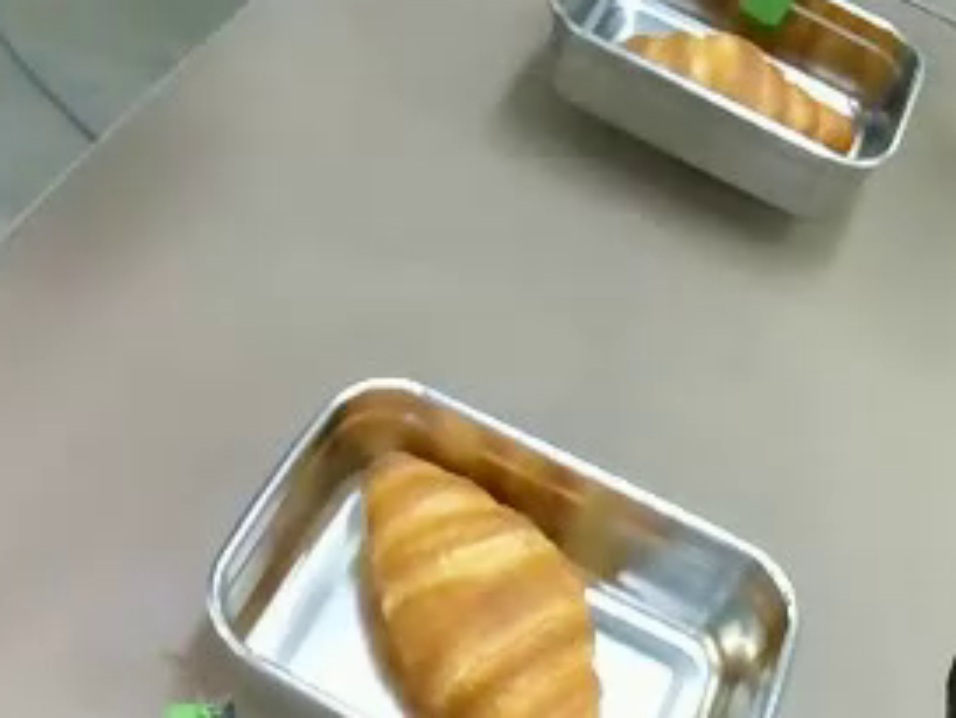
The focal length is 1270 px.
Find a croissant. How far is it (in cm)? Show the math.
Location: (481, 621)
Endpoints: (379, 643), (591, 618)
Size in pixels = sqrt((591 - 379)^2 + (643 - 618)^2) = 213 px
Real size ≈ 7.4 cm
Distance from the camera = focal length * real size / size in pixels = 1270 * 7.4 / 213 = 44.1 cm
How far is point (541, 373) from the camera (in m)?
0.552
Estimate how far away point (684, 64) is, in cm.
64.6
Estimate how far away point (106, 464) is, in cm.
46.7
